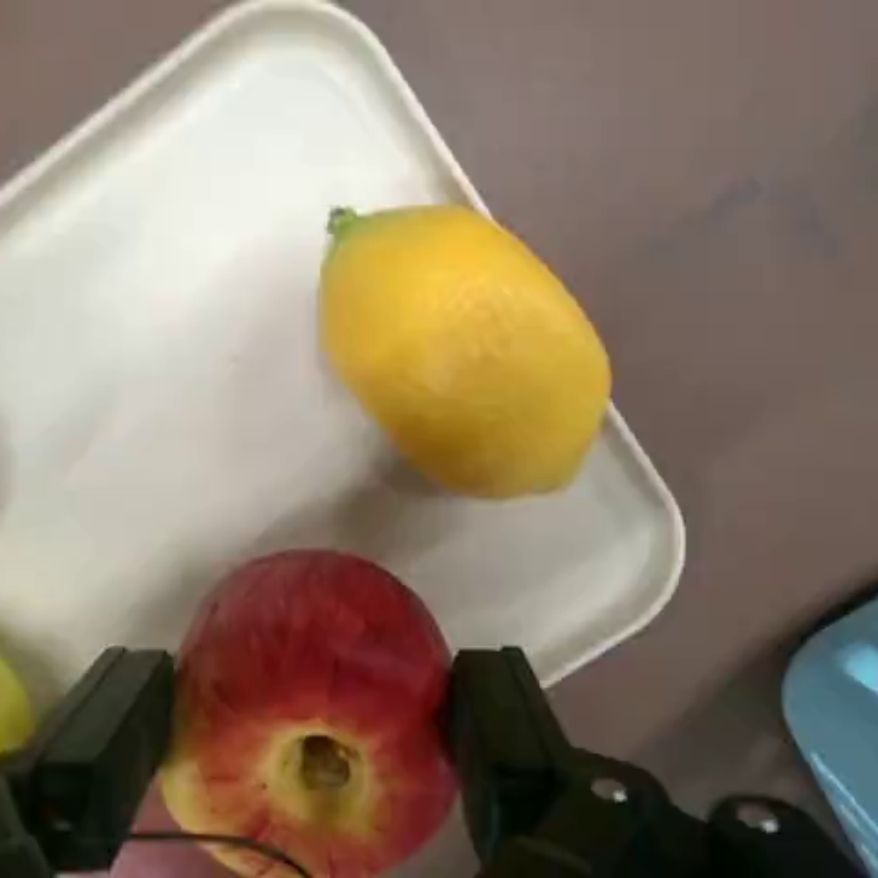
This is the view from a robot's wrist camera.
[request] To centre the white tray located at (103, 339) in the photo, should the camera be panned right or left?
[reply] Left
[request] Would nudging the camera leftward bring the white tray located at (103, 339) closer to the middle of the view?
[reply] Yes
